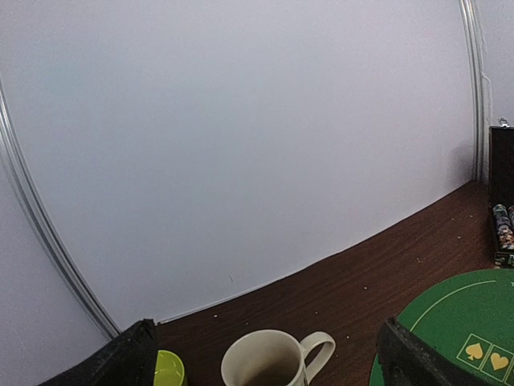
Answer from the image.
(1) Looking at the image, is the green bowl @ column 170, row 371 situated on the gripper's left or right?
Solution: Left
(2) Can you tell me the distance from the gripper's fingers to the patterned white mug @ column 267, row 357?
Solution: Roughly 254 millimeters
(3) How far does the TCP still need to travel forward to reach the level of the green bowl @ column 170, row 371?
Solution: Roughly 157 millimeters
